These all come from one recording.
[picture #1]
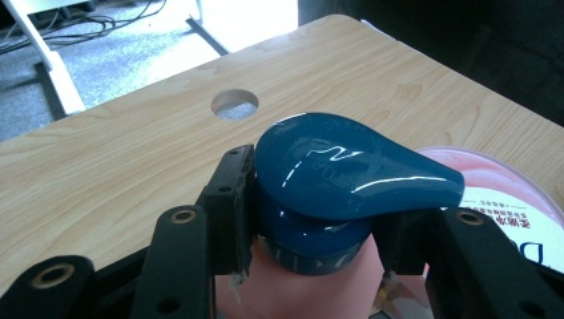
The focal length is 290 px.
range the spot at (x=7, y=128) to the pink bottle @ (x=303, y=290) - 1456 mm
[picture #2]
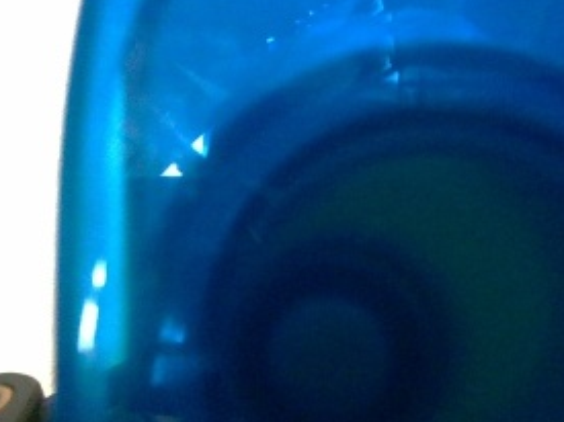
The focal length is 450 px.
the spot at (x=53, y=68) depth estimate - 212 mm
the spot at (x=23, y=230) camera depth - 208 mm
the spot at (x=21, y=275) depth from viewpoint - 206 mm
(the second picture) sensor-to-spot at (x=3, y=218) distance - 210 mm
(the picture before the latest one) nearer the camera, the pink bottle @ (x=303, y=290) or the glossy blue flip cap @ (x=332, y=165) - the glossy blue flip cap
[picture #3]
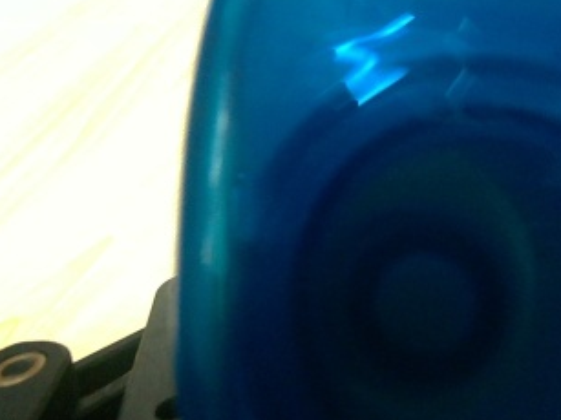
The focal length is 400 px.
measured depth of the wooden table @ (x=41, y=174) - 270 mm
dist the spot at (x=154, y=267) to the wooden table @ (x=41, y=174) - 101 mm
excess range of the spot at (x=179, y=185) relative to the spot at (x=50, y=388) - 198 mm
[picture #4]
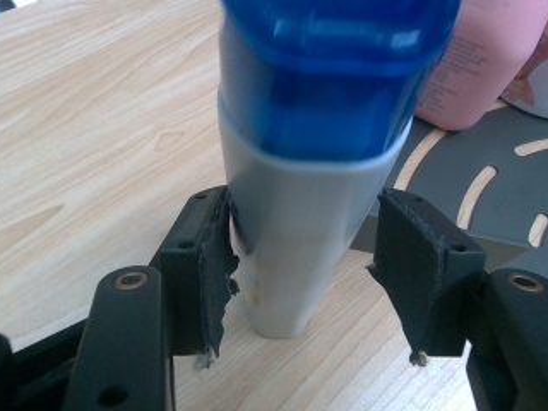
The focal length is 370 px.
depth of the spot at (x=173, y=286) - 77 mm
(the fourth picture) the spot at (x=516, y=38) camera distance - 182 mm
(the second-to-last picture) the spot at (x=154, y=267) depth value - 244 mm
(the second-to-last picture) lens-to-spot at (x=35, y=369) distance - 60 mm
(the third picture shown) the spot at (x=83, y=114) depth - 277 mm
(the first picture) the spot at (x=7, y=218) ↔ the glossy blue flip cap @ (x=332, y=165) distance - 264 mm
